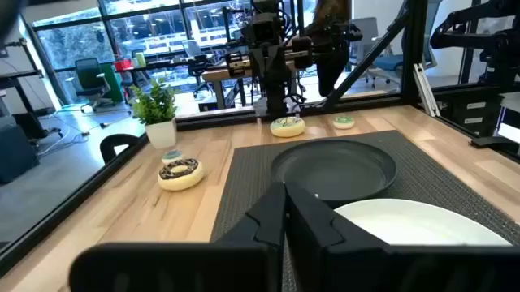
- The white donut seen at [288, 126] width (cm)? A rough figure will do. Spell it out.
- eight centimetres
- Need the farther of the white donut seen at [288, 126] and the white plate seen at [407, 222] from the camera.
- the white donut
